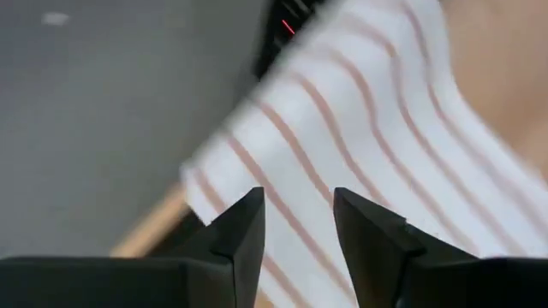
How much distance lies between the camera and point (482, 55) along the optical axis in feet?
0.851

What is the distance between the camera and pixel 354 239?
9.0 cm

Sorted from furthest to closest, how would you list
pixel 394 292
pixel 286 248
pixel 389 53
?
1. pixel 389 53
2. pixel 286 248
3. pixel 394 292

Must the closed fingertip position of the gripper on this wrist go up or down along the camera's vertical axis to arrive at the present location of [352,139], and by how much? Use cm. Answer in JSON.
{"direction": "up", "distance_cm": 3.3}

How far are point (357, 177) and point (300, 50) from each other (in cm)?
11.0

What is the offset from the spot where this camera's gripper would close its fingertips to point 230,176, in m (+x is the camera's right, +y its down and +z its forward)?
(-0.041, -0.005, 0.080)

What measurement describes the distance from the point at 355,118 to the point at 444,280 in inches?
7.30

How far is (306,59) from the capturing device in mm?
217

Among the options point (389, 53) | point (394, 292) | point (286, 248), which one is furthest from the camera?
point (389, 53)

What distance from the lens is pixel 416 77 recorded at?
240 mm

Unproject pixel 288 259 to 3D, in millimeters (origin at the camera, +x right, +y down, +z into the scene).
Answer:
(8, 73, 195)

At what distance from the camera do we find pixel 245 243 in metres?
0.069

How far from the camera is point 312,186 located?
0.682 ft

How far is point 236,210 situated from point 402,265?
47mm

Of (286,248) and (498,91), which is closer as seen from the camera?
(286,248)

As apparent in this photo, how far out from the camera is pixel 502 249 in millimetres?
224

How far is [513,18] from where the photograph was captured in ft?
0.900

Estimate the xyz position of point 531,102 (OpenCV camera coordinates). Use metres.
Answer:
(0.240, -0.051, 0.259)

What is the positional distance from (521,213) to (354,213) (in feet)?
0.779

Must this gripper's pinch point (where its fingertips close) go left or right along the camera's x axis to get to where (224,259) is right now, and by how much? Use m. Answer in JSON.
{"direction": "left", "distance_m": 0.021}

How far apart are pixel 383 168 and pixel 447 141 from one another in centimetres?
6.7

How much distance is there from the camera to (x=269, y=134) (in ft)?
0.661

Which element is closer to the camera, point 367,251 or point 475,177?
point 367,251

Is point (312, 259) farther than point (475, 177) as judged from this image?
No

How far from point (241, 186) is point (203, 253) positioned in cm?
12.9

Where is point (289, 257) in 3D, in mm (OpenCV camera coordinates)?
(10, 71, 195)

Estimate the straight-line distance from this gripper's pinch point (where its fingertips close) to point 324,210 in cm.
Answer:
10.3
